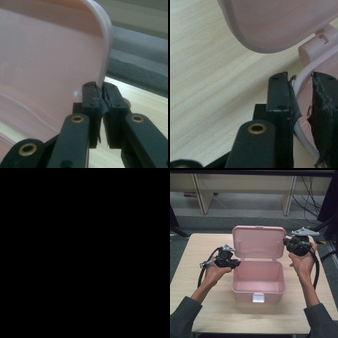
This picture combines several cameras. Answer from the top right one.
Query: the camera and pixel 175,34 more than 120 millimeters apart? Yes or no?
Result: yes
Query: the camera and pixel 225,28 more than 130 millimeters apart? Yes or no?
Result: yes
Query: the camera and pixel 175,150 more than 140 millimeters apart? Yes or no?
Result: yes
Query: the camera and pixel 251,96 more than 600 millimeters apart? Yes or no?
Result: no
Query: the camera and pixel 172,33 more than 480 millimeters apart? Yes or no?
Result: no
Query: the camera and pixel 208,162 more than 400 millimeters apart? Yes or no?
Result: no
